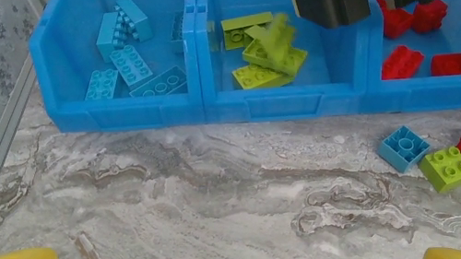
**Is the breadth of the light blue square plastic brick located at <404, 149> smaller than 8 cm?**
yes

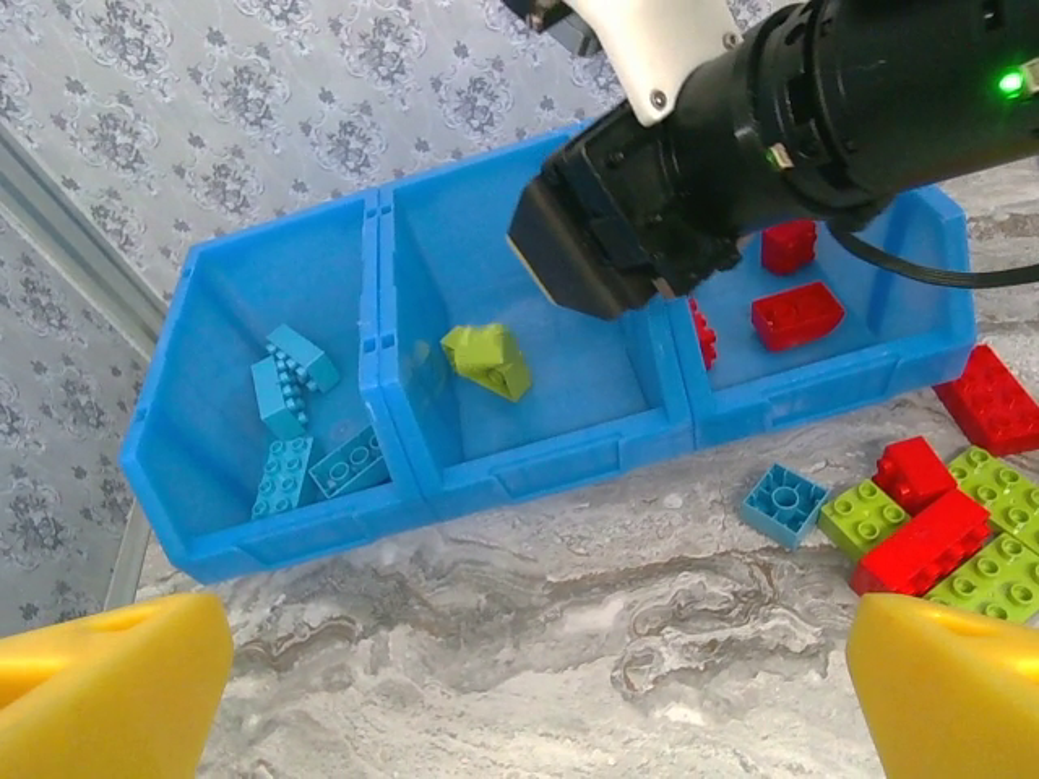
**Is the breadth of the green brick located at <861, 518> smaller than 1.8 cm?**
no

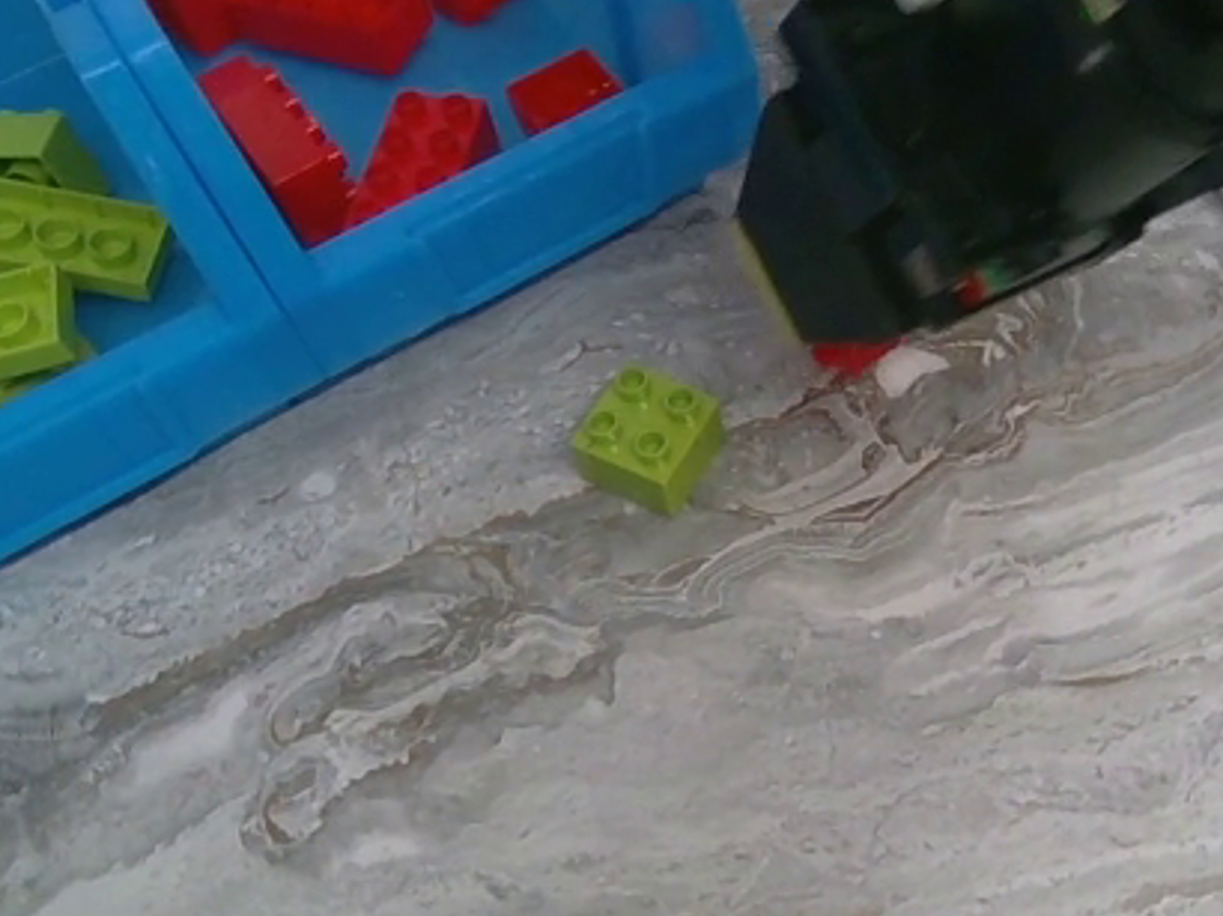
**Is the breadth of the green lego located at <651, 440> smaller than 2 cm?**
no

